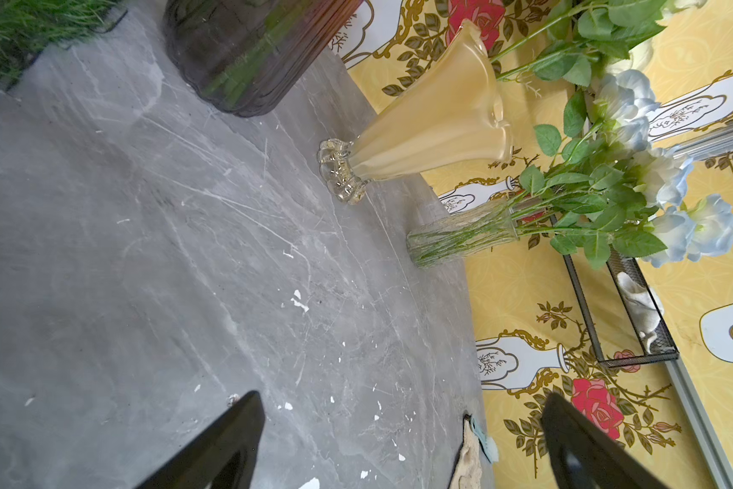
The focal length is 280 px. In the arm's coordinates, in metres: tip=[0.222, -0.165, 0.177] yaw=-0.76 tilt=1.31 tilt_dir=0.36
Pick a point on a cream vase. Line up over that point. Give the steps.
Cream vase: pixel (430, 119)
Where the gripper would land: (153, 427)
Offset right in the picture ~ 0.082 m
Offset up in the picture ~ 0.262 m
Picture right, in the arm's axes = (cos(yaw), sin(yaw)) = (cos(-0.76), sin(-0.76)) = (0.725, -0.689)
Picture up, in the arm's axes = (-sin(yaw), cos(yaw)) = (0.689, 0.725)
Move = offset right * picture right + offset up * picture up = 0.082 * (0.725, -0.689) + 0.262 * (0.689, 0.725) = (0.240, 0.133) m
Goal = tip + move = (0.222, -0.165) + (0.240, 0.133) = (0.462, -0.032) m
Distance to move = sqrt(0.240**2 + 0.133**2) = 0.274 m
Lined up before moving (within 0.02 m)? 0.274 >= 0.02, so no
